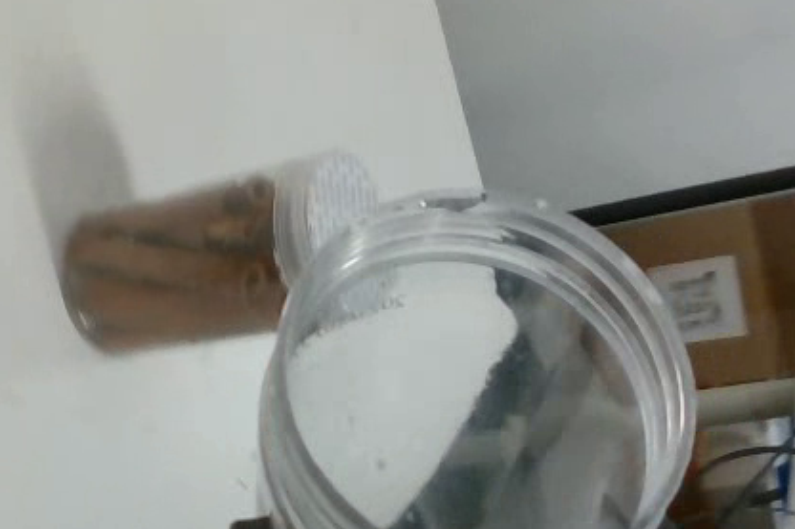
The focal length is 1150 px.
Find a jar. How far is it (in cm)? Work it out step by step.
Position in the image: (199, 264)
Opposite edges: (205, 188), (243, 332)
Span in the image = √((243 - 205)² + (332 - 188)²) = 149 px
True span ≈ 5.7 cm
Distance from the camera = focal length × true span / span in the image = 1150 × 5.7 / 149 = 44.0 cm
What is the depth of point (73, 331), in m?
0.473
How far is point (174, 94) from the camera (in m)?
0.549
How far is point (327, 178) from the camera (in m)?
0.419
